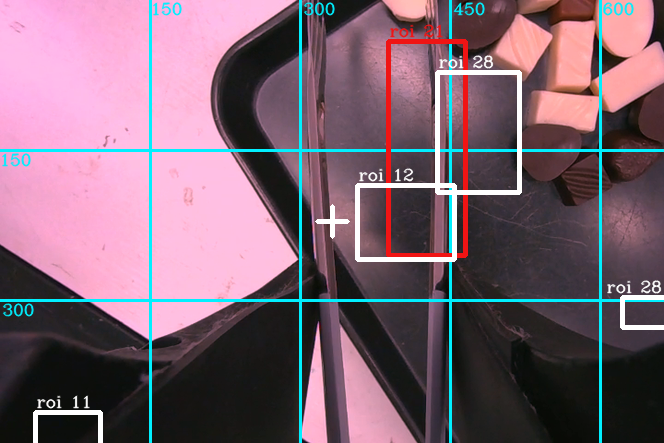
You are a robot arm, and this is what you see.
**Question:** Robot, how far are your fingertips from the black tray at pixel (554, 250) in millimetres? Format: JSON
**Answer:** {"estimate_mm": 144}

